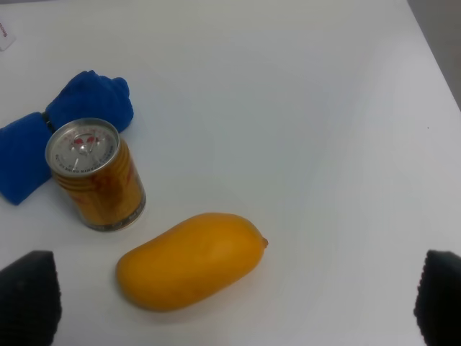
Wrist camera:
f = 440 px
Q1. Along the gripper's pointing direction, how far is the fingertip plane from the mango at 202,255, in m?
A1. 0.196

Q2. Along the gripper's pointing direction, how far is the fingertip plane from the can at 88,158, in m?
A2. 0.235

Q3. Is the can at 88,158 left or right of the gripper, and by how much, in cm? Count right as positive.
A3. -11.0

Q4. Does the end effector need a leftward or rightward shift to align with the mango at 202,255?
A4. left

